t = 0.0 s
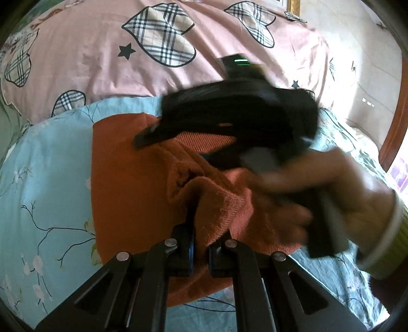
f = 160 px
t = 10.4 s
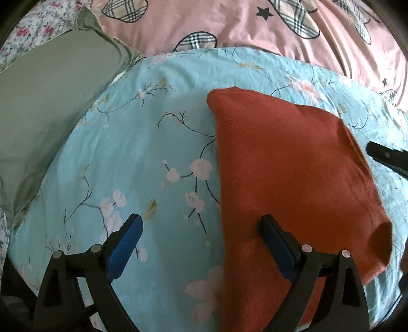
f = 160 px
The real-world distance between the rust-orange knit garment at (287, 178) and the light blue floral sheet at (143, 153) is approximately 18 cm.
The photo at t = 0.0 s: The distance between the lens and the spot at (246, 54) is 36 cm.
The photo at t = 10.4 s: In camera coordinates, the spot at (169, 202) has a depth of 17 cm.
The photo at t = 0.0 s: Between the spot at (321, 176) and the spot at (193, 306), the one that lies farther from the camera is the spot at (193, 306).
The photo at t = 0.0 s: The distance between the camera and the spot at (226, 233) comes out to 9 cm.
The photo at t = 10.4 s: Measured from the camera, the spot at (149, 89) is 29 cm away.
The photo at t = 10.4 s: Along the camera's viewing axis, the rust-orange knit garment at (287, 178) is 13 cm out.
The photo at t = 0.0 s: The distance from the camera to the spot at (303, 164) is 9 cm.
